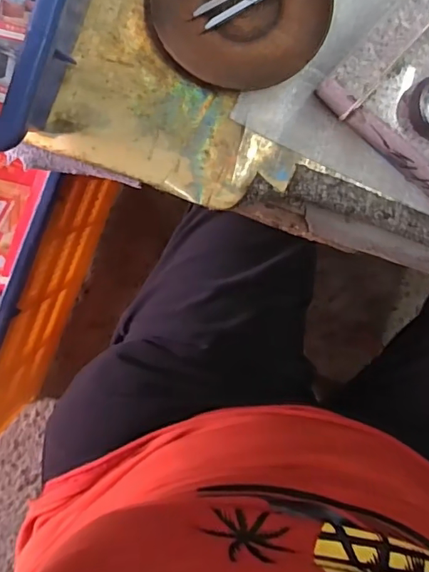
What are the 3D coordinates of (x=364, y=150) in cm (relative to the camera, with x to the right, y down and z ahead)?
(10.3, -9.5, 31.0)

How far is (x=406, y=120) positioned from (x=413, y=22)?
55mm

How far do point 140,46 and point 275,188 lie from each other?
0.133 m

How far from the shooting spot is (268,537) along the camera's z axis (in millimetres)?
275

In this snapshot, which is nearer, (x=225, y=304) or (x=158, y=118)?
(x=158, y=118)

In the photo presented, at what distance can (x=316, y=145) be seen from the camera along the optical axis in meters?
0.311

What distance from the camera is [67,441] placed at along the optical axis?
396 mm

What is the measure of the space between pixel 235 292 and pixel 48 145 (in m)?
0.176

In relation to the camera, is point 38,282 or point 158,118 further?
point 38,282

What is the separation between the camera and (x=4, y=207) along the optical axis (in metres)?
0.604

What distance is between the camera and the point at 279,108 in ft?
1.004

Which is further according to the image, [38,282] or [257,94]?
[38,282]

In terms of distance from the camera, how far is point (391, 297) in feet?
2.954

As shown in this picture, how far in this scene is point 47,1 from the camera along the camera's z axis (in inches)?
9.12

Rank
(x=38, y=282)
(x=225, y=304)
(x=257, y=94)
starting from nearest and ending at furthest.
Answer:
(x=257, y=94) < (x=225, y=304) < (x=38, y=282)

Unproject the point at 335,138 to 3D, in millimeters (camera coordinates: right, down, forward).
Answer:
(83, -103, 309)

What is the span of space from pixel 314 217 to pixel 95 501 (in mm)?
243

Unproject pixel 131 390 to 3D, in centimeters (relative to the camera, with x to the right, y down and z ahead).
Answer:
(-5.9, 6.8, 38.9)

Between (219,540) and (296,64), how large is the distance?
0.873 feet

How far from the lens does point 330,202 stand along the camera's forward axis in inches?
12.22

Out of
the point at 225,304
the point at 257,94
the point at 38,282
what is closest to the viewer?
the point at 257,94

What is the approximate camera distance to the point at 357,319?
913 mm

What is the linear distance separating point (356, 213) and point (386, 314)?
2.097 ft
